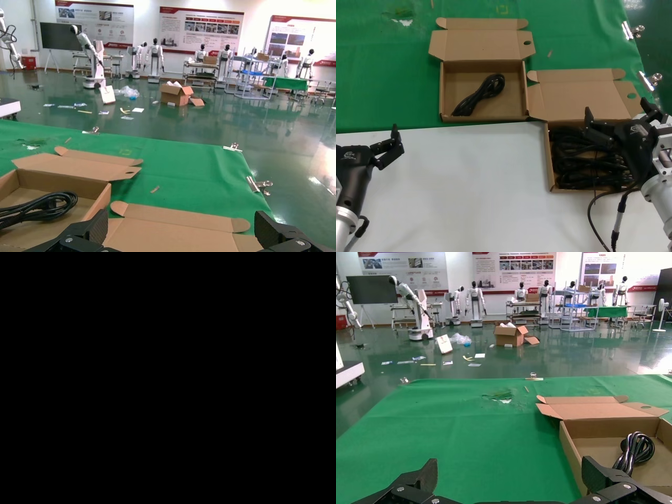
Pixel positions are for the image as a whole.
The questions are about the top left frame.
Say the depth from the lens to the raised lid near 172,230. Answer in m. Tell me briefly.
Looks like 0.40 metres.
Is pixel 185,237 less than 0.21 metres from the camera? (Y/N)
N
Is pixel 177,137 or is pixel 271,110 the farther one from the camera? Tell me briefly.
Pixel 271,110 is more distant.
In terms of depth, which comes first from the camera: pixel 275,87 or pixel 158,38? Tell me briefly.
pixel 275,87
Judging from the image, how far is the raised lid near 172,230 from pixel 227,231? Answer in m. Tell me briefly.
It comes to 0.11 metres.
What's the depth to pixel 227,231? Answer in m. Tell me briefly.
About 0.41 metres from the camera.
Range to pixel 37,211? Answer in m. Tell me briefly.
Close to 0.40 metres.
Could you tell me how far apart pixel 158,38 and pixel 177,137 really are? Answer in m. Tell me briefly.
It's about 4.40 metres.
